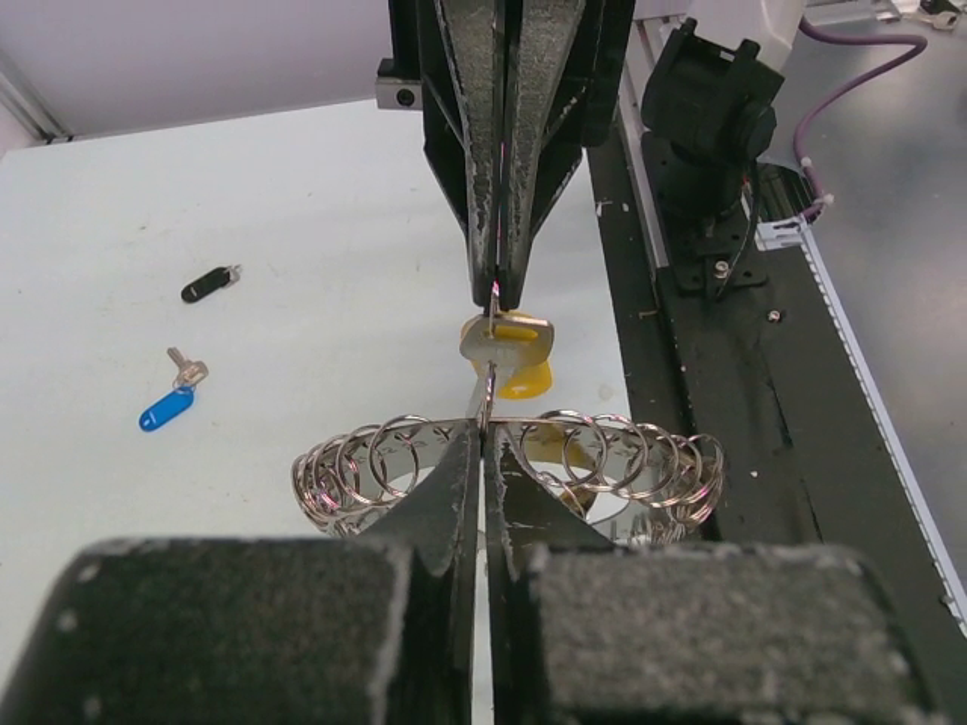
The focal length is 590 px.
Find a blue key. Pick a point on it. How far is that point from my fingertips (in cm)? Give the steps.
Where the fingertips would meet: at (481, 436), depth ≈ 14.9 cm
Blue key: at (179, 399), depth ≈ 48.2 cm
Forward = object depth - fingertip depth = 48.2 - 14.9 = 33.3 cm
Right of the fingertips ≈ -25.2 cm
Down from the fingertips ≈ 0.9 cm
Total distance = sqrt(forward^2 + right^2 + down^2) = sqrt(33.3^2 + (-25.2)^2 + 0.9^2) = 41.8 cm
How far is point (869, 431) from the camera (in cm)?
38.9
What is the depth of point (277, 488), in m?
0.430
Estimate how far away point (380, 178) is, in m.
0.599
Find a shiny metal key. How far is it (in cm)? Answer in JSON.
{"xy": [192, 370], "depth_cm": 49.8}
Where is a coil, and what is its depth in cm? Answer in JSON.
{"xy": [645, 484], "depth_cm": 16.9}
